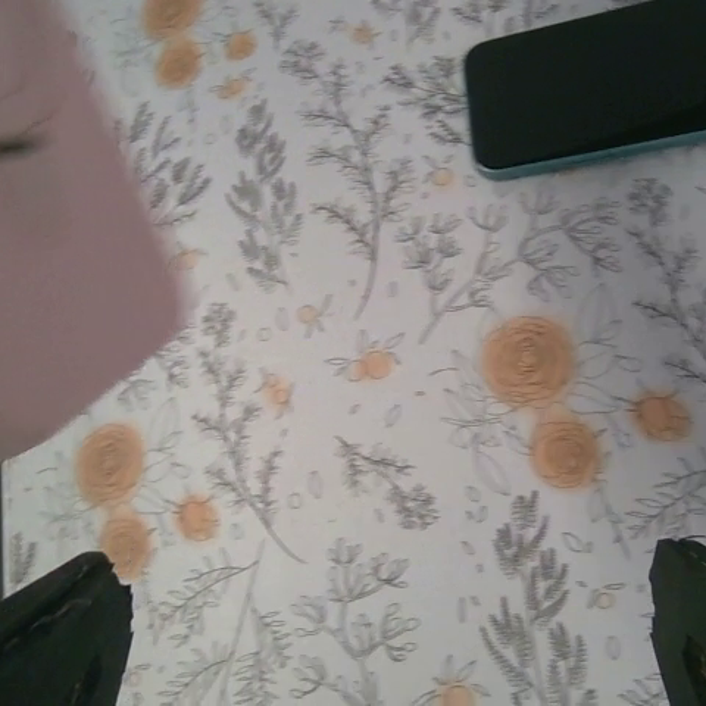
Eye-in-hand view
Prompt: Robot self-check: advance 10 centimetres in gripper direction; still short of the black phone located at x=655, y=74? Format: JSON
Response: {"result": true}

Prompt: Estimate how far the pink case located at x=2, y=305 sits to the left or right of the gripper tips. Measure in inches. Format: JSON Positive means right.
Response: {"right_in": -2.4}

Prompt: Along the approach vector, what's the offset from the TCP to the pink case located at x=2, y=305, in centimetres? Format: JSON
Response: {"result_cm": 1.7}

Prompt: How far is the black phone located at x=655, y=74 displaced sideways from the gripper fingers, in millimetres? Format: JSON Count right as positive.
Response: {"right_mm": 111}

